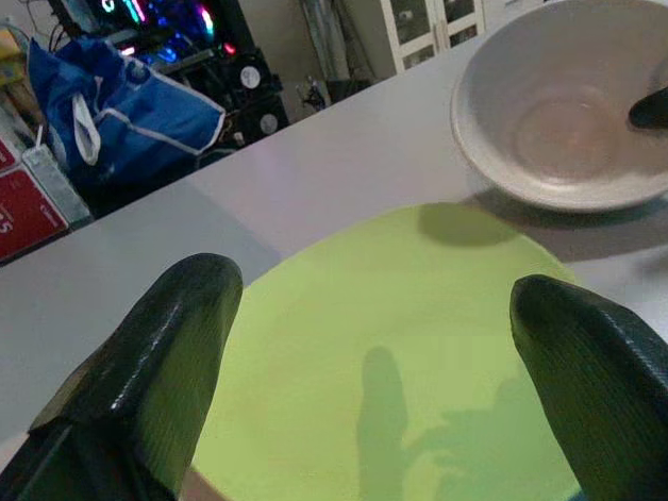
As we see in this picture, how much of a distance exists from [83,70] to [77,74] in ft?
0.059

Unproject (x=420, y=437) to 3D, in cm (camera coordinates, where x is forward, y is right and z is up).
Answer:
(17.9, 3.6, -7.9)

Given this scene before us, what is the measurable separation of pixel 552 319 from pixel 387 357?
0.483ft

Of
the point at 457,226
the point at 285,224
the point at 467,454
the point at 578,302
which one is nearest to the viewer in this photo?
the point at 578,302

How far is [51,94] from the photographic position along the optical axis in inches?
25.90

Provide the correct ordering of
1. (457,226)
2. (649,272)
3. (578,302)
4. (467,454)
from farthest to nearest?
(457,226) → (649,272) → (467,454) → (578,302)

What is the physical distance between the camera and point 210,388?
0.085m

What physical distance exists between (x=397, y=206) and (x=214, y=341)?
11.53 inches

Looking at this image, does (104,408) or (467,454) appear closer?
(104,408)

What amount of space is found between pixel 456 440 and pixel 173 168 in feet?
2.286

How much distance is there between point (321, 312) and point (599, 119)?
241mm

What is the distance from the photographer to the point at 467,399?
0.187 metres

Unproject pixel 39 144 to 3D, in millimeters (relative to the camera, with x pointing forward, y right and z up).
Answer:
(624, -425, 154)

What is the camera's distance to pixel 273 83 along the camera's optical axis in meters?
0.997

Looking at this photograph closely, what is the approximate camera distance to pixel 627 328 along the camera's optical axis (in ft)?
0.226

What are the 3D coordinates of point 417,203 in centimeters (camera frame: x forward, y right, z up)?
(35.7, 6.9, 3.8)

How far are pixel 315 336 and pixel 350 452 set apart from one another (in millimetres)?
82

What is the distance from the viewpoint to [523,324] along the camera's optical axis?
0.095 metres

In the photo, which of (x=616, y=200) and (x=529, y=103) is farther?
(x=529, y=103)

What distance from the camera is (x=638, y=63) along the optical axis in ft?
0.932

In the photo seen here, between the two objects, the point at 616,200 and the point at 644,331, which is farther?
the point at 616,200

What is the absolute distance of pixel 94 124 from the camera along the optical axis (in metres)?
0.669

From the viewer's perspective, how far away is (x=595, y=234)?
25.6 cm
